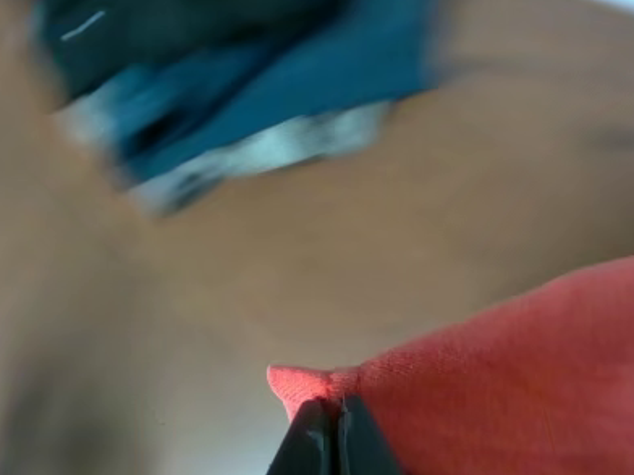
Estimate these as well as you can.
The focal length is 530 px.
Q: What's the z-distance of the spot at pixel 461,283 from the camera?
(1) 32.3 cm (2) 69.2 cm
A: (1) 32.3 cm
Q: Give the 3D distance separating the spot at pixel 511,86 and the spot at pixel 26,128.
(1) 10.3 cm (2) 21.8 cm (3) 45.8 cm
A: (3) 45.8 cm
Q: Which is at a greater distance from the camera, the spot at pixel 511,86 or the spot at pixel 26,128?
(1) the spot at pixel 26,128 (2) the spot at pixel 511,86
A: (1) the spot at pixel 26,128
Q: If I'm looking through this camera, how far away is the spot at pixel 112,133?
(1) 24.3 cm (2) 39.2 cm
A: (2) 39.2 cm
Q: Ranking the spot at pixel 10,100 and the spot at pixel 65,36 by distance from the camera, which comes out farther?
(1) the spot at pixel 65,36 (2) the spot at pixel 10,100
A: (2) the spot at pixel 10,100
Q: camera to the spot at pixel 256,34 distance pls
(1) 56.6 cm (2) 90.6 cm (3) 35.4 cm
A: (3) 35.4 cm
